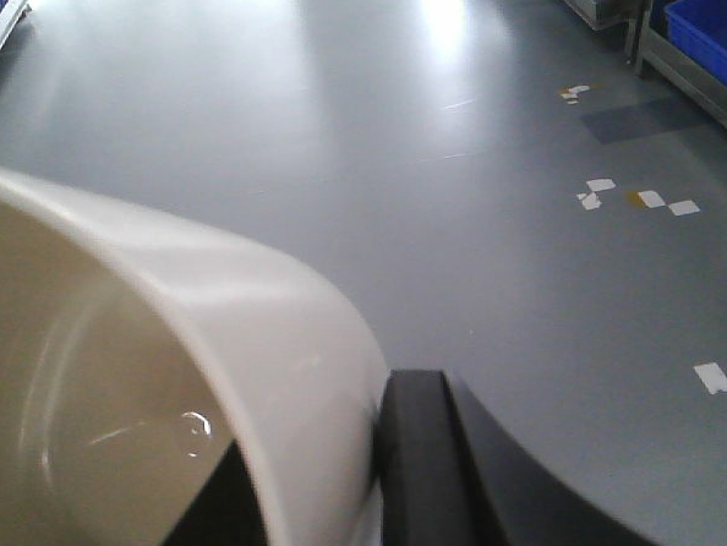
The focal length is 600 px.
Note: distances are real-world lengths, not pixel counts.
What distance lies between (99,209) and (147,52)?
2.98 metres

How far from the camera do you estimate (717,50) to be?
1493mm

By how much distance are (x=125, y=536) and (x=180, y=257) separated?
108 millimetres

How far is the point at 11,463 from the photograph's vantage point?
0.16 meters

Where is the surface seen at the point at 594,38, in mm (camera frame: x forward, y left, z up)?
(2121, -806, 821)

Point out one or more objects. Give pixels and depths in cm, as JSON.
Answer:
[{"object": "white bin", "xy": [149, 344], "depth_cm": 17.2}]

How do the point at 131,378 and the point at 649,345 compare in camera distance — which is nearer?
the point at 131,378

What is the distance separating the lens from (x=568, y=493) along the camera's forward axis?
3.39 inches

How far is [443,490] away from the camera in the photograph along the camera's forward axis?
8.9 cm

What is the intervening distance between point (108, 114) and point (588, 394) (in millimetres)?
2037

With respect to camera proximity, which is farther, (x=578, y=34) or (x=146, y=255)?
(x=578, y=34)

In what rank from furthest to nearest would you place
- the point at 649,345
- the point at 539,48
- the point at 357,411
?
the point at 539,48
the point at 649,345
the point at 357,411

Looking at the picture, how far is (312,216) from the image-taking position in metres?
1.70

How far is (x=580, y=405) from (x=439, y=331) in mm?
322

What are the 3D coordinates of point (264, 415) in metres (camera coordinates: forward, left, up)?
(0.082, 0.013, -0.019)

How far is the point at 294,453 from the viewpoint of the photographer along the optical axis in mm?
85

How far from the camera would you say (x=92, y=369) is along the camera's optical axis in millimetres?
170

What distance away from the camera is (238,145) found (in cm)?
203.8
